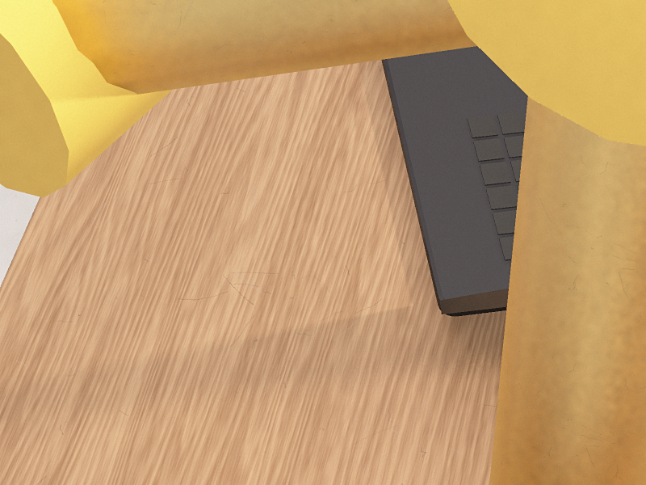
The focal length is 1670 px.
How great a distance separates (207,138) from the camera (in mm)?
1043

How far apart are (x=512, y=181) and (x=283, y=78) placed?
0.170 metres

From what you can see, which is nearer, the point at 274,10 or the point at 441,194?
the point at 274,10

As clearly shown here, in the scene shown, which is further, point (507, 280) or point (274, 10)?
point (507, 280)

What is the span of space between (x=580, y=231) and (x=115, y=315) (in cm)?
51.7

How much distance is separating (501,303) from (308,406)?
19.2cm

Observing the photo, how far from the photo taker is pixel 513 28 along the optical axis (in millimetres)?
418

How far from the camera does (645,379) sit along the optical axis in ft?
1.731

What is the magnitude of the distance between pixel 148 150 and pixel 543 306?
54.7cm

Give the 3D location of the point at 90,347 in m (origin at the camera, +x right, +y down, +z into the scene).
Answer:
(-0.132, 0.060, 0.947)

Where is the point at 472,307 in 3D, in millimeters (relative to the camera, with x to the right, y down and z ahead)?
(76, 33, 844)

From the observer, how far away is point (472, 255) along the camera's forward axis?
97.1 cm

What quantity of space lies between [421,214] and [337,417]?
14.3 centimetres

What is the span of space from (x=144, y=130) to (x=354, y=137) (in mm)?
132

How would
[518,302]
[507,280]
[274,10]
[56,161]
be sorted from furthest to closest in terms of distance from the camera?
[507,280]
[56,161]
[518,302]
[274,10]

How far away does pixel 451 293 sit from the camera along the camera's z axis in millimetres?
954

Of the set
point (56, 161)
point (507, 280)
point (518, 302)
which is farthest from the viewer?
point (507, 280)

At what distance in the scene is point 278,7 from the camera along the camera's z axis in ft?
1.608

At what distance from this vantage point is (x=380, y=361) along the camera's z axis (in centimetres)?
94.0

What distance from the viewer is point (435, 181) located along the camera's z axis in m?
1.005

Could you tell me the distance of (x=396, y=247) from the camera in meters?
0.990

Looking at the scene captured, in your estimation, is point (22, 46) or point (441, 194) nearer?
point (22, 46)

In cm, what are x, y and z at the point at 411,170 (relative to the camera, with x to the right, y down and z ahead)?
(5.4, -4.4, 101.2)
